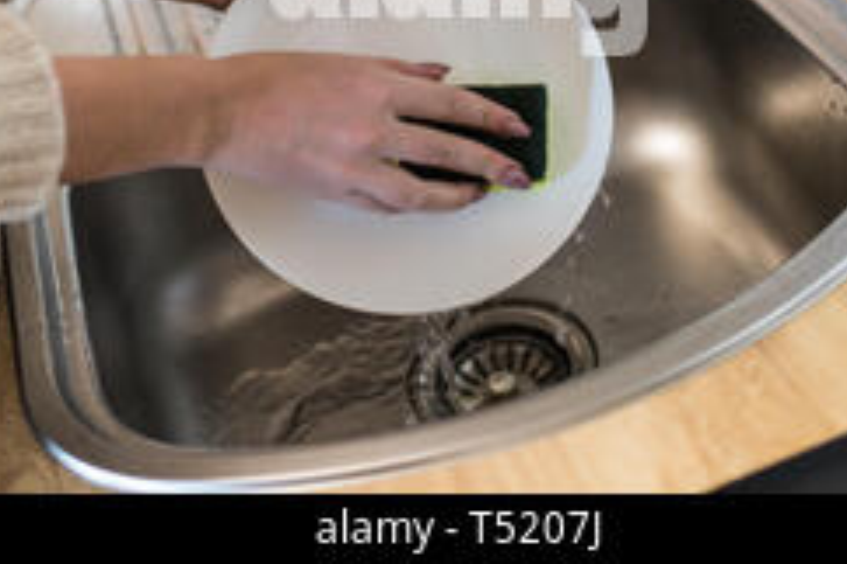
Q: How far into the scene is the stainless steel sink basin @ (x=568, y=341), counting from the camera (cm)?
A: 132.0 cm
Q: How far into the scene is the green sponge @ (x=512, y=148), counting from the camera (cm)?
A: 118.3 cm
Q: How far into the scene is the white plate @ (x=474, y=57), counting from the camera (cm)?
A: 127.8 cm
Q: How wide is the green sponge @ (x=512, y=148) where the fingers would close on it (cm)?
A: 6.1 cm
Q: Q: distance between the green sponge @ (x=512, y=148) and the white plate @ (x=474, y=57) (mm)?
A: 109 mm
